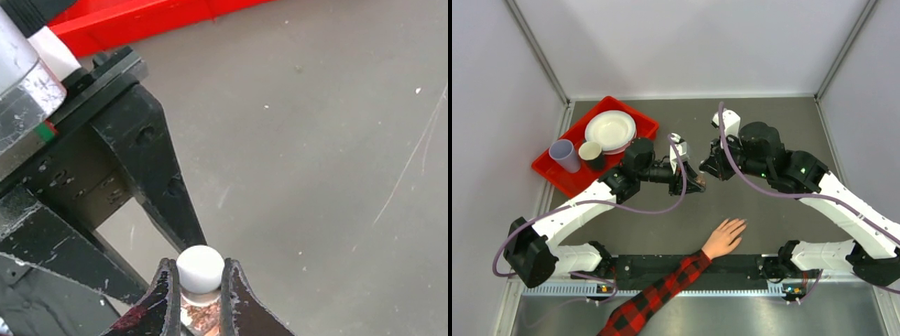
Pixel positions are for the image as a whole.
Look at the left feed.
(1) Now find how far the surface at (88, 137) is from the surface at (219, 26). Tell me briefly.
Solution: approx 428 millimetres
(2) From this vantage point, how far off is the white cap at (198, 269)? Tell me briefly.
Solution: The white cap at (198, 269) sits about 130 millimetres away.
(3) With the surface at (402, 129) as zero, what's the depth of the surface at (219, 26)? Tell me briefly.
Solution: It's 84 millimetres deeper.
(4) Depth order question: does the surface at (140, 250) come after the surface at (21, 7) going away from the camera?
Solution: yes
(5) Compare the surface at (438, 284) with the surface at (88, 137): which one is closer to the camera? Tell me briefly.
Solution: the surface at (88, 137)
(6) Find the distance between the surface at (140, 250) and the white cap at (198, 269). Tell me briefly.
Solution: I'd say 374 millimetres.
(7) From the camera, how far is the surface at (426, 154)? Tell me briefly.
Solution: Estimated at 446 millimetres.
